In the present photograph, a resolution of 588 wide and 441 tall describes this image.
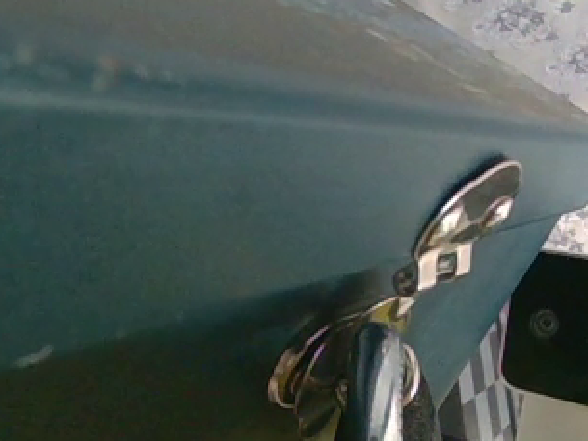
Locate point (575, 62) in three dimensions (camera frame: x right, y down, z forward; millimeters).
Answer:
(275, -155, 717)

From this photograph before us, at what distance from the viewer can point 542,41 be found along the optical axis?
731 millimetres

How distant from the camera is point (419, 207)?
0.274ft

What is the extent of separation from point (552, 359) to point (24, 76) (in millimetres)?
194

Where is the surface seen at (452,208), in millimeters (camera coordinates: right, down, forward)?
(19, -1, 90)

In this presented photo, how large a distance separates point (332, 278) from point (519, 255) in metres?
0.075

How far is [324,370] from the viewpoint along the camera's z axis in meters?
0.093

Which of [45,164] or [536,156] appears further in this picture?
[536,156]

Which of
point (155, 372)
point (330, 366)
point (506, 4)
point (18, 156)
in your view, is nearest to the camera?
point (18, 156)

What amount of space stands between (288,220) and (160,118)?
2.0cm

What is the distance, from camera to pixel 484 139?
0.281 ft

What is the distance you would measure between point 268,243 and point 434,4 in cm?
76.1

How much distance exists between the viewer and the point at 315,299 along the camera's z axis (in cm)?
8.1

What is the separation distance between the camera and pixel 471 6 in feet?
2.502

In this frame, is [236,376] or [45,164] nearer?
[45,164]

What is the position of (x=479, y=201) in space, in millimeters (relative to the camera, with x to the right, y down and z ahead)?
(24, -2, 95)

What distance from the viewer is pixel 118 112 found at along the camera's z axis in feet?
0.155

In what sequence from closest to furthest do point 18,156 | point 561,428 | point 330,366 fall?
point 18,156, point 330,366, point 561,428

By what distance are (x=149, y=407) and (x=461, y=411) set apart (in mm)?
452

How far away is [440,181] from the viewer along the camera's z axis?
84mm

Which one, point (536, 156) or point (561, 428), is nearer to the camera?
point (536, 156)

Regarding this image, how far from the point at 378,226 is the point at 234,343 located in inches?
0.76

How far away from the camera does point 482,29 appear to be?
75.7cm
